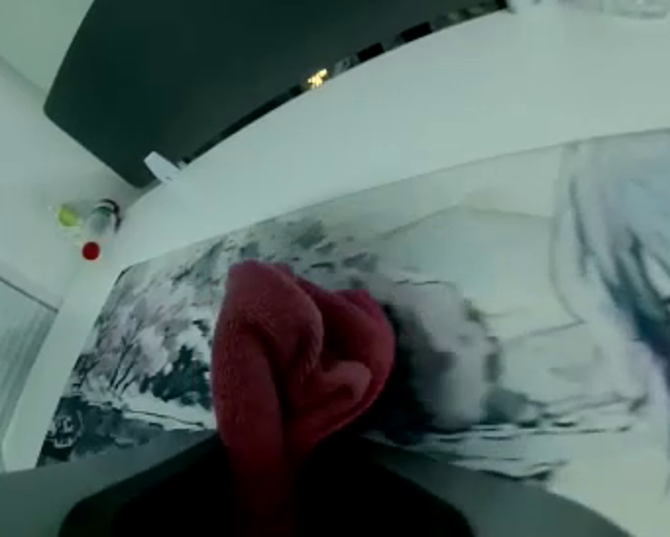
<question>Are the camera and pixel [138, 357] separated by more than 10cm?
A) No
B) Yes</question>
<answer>B)</answer>
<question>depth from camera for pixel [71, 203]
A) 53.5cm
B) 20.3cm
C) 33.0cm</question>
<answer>A)</answer>
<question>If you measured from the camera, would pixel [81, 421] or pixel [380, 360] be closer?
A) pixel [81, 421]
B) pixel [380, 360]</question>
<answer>B)</answer>
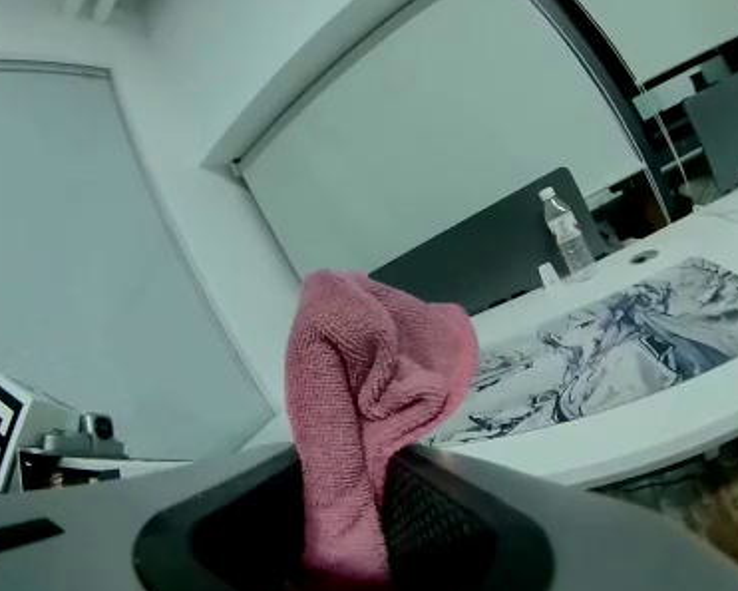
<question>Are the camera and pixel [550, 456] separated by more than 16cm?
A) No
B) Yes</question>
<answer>B)</answer>
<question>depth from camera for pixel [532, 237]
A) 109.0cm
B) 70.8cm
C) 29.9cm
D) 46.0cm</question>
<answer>B)</answer>
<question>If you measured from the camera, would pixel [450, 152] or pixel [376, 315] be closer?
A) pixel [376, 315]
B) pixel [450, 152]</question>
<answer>A)</answer>
